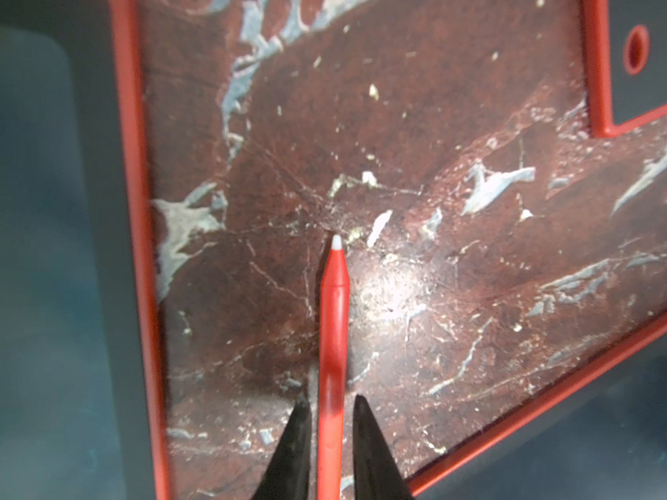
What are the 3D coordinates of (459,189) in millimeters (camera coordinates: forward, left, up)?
(88, -39, 18)

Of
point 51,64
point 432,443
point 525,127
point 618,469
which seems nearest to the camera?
point 51,64

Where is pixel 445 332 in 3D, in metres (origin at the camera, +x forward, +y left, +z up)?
(0.103, -0.041, -0.028)

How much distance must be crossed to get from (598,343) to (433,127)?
11.4 cm

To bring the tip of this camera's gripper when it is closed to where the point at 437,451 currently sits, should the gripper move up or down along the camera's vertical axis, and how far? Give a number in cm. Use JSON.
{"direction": "down", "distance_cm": 3.1}

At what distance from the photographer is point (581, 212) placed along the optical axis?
0.10m

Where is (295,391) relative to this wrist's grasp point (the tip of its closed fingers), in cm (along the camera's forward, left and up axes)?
(0.4, 1.3, 0.3)

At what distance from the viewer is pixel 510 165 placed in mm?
88

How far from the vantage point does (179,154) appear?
0.07 metres

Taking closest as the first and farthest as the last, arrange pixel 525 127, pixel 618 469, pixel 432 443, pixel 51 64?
pixel 51 64 → pixel 525 127 → pixel 432 443 → pixel 618 469

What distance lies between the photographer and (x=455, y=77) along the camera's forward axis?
78mm

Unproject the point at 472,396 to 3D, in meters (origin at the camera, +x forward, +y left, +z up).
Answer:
(0.115, -0.057, -0.056)

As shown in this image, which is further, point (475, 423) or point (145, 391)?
point (475, 423)

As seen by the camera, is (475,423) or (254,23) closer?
(254,23)

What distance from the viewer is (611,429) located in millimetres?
131

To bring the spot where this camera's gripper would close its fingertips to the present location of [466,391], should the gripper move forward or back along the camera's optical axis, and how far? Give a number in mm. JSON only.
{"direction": "forward", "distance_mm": 18}

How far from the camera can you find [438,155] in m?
0.08

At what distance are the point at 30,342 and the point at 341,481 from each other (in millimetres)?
116

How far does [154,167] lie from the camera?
0.07 m

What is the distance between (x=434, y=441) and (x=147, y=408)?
0.11 m

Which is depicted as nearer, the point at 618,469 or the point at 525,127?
the point at 525,127

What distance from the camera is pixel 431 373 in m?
0.11

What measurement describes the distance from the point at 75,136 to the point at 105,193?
0.01 m

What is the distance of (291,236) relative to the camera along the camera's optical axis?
83mm

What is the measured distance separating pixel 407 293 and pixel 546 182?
57mm

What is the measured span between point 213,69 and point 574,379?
0.17 metres

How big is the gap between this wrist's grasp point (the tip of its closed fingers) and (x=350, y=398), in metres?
0.01
